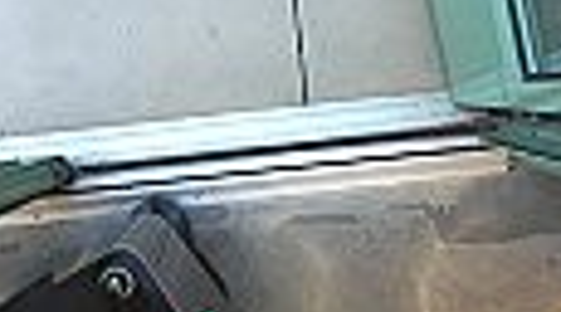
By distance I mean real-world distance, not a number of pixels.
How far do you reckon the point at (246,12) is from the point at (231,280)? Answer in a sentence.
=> A straight line from the point at (246,12) to the point at (231,280) would be 65.6 cm long.
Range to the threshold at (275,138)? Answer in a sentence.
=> The threshold at (275,138) has a depth from the camera of 104.1 cm.
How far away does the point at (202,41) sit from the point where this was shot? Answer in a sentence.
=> Relative to the camera, the point at (202,41) sits at a depth of 95.4 cm.
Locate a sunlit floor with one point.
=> (334,260)
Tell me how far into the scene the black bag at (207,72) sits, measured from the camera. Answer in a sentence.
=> I don't see the black bag anywhere in the frame.
